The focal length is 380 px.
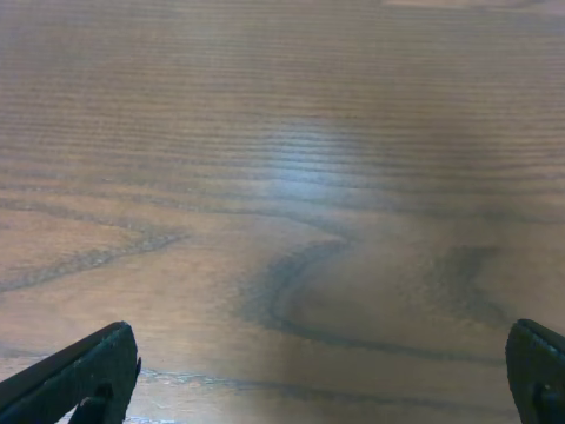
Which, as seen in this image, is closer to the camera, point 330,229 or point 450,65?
point 330,229

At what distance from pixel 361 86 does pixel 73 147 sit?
16.8 centimetres

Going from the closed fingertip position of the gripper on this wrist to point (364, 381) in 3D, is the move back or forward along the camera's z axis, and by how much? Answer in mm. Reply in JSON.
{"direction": "forward", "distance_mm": 69}

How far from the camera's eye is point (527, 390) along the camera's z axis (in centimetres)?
7.8

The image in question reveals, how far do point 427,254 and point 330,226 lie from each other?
51 mm

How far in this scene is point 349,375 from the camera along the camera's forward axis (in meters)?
0.17

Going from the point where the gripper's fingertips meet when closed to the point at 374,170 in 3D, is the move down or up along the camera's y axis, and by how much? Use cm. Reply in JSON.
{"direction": "up", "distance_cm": 5.7}

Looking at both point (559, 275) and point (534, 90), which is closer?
point (559, 275)

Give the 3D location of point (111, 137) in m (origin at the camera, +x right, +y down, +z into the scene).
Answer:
(-0.094, -0.041, 0.219)

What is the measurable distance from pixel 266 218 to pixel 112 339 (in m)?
0.11

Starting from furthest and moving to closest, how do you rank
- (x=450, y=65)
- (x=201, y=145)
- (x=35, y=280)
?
1. (x=450, y=65)
2. (x=201, y=145)
3. (x=35, y=280)

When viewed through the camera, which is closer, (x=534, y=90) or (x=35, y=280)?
(x=35, y=280)

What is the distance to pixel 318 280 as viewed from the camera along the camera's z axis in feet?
0.60

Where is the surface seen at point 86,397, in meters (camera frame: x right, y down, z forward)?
(-0.041, 0.039, 0.084)

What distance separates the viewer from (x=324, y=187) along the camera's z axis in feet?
0.67

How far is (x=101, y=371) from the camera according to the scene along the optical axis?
0.09 metres

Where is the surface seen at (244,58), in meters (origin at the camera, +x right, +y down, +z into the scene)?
(-0.023, -0.096, 0.242)

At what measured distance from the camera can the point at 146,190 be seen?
0.20 meters

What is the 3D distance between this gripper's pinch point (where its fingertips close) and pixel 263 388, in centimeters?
8.2

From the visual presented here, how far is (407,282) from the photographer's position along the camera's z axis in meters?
0.18

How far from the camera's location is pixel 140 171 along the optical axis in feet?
0.69

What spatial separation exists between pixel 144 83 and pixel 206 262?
12.1 cm

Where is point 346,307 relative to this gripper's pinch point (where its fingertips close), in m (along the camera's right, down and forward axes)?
(0.022, 0.010, 0.082)

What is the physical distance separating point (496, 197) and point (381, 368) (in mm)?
110

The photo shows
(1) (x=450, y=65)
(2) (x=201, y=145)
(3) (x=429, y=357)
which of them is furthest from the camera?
(1) (x=450, y=65)

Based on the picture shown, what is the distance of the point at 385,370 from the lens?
0.17 m

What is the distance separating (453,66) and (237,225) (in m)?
0.17
